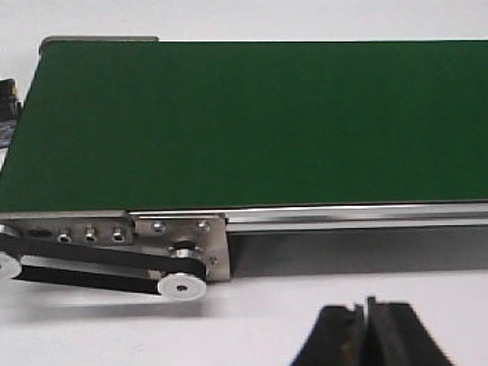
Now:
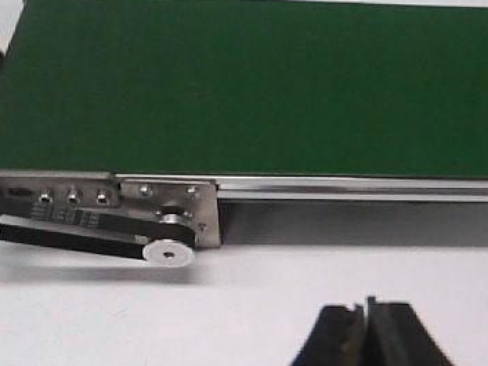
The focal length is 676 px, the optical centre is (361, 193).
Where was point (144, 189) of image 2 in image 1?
[157, 226]
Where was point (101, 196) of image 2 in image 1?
[116, 234]
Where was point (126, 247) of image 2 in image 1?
[141, 283]
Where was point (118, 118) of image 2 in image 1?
[131, 159]
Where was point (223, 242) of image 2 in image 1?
[233, 275]
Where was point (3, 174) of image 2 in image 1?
[24, 216]
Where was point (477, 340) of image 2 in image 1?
[484, 361]
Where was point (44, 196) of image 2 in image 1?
[63, 236]
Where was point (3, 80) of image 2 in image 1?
[22, 129]
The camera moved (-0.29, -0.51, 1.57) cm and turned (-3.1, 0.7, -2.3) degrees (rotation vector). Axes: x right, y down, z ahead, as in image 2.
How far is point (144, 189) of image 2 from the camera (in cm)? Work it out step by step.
In image 1: (157, 226)
Lens distortion: small
Corrected for the turn = (157, 226) rotated by (3.1, -0.7, 2.3) degrees = (148, 181)
Shift in y = 181 - 189 = -8 px, too small to triangulate
Depth ≈ 36.1 cm
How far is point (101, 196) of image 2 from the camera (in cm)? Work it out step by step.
In image 1: (116, 234)
Lens distortion: small
Corrected for the turn = (116, 234) rotated by (3.1, -0.7, 2.3) degrees = (106, 187)
Shift in y = 187 - 196 = -9 px, too small to triangulate
Depth ≈ 35.8 cm
